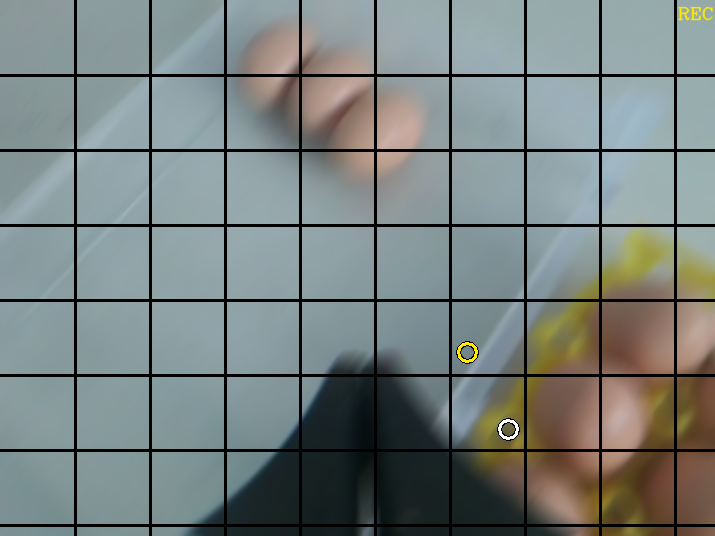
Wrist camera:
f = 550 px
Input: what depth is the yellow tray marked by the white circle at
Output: 0.238 m.
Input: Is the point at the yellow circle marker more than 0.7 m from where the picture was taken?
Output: Nope.
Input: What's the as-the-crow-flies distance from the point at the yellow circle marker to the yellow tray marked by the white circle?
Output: 0.061 m.
